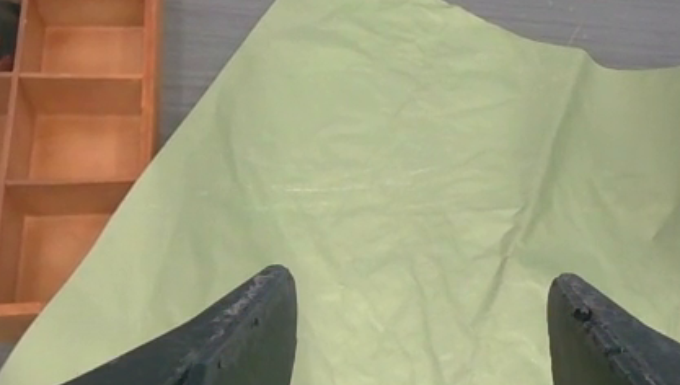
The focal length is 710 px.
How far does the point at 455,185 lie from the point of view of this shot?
55.4 centimeters
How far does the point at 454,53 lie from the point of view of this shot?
62.0 centimeters
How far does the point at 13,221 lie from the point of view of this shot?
48.6 centimeters
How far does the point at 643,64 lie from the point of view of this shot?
64.1 centimeters
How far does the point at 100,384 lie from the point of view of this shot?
9.1 centimeters
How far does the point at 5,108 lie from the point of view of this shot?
53.4 centimeters
